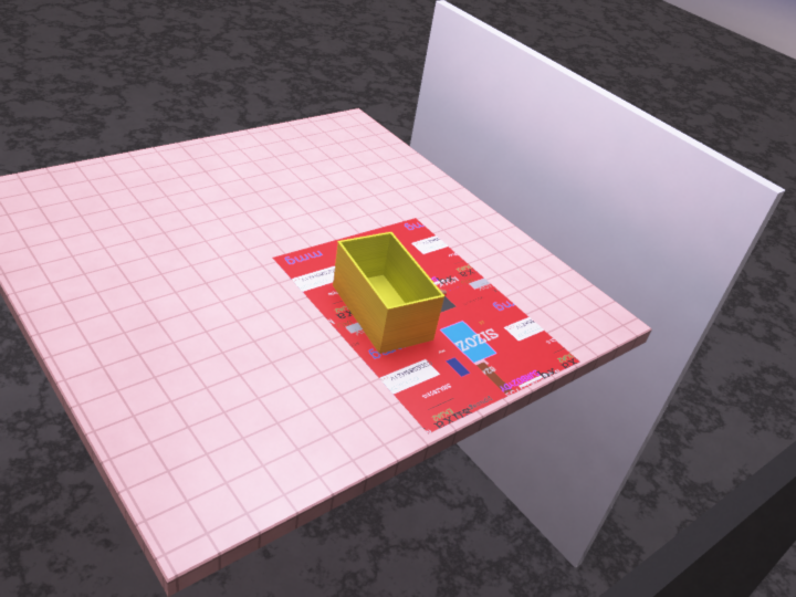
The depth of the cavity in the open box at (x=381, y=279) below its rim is 0.075 meters.
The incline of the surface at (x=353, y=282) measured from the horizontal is 90°.
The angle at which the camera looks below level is 38°.
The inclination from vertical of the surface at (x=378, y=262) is 0°.
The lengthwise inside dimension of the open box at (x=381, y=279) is 0.144 meters.
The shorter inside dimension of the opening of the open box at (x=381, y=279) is 0.078 meters.
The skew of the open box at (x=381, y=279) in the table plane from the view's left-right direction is 62°.
